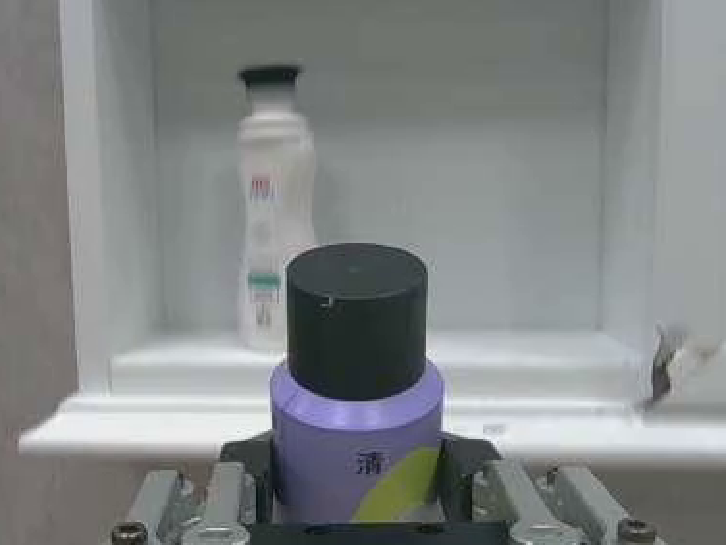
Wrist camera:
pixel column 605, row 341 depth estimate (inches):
16.3
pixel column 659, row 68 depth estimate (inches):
13.7
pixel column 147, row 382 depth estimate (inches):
14.9
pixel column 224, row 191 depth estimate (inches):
18.3
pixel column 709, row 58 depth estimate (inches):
13.3
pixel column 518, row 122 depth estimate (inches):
17.8
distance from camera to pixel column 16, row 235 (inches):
19.0
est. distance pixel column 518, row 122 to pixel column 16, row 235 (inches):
12.8
